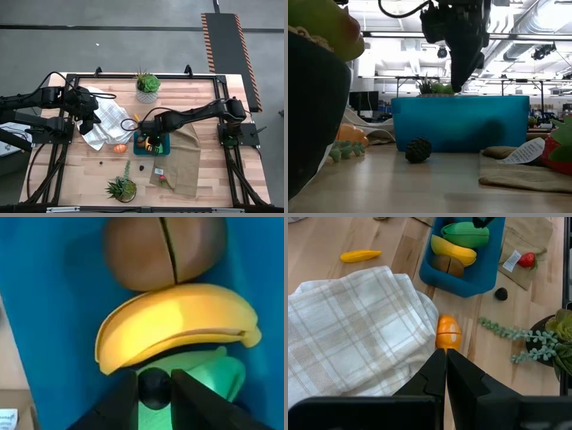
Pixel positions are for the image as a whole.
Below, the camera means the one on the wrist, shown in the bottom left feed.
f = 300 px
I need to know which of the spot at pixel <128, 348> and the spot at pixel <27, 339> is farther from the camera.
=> Ranking the spot at pixel <128, 348> and the spot at pixel <27, 339> by depth, the farther comes out as the spot at pixel <128, 348>.
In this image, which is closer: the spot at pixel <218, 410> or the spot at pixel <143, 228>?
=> Between the spot at pixel <143, 228> and the spot at pixel <218, 410>, the nearer to the camera turns out to be the spot at pixel <218, 410>.
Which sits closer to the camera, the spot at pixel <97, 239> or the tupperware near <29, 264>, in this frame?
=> In the depth comparison of the spot at pixel <97, 239> and the tupperware near <29, 264>, the closer one is the tupperware near <29, 264>.
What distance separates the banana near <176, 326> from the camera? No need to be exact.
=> From the lens, the banana near <176, 326> is about 6 inches away.
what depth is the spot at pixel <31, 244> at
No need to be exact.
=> Seen from the camera, the spot at pixel <31, 244> lies at a depth of 6 inches.
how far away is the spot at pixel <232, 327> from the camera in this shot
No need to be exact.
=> The spot at pixel <232, 327> has a depth from the camera of 6 inches.
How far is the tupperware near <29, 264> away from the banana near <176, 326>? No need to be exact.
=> A string stretched from the tupperware near <29, 264> to the banana near <176, 326> would measure 3 inches.
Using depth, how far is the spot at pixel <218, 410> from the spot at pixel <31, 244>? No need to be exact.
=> The spot at pixel <218, 410> and the spot at pixel <31, 244> are 5 inches apart.
